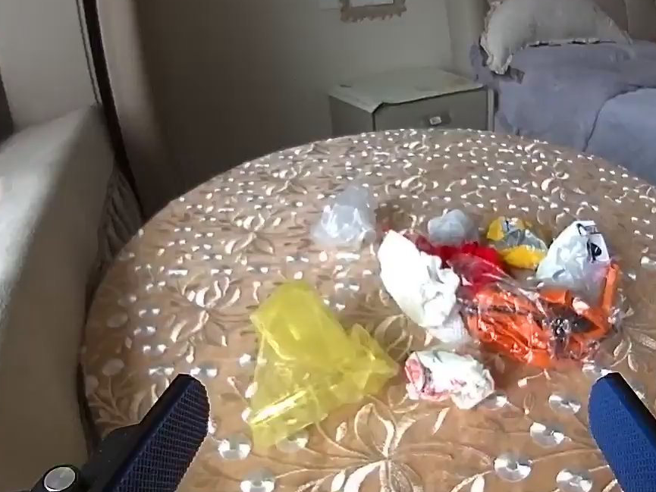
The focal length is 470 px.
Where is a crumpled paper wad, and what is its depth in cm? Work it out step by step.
Pixel: (445, 378)
Edges: (403, 368), (493, 388)
Apparent size = √((493 - 403)² + (388 - 368)²) = 92 px
Physical size ≈ 6.6 cm
Depth = focal length × physical size / apparent size = 470 × 6.6 / 92 = 33.7 cm
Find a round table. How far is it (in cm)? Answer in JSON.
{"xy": [318, 475], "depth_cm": 29.1}
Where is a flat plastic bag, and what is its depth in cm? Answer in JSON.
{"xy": [311, 354], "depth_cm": 31.2}
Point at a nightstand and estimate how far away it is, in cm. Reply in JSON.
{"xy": [406, 104], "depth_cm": 142.4}
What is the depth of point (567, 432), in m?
0.305
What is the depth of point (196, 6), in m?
1.253
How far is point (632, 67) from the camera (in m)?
1.409
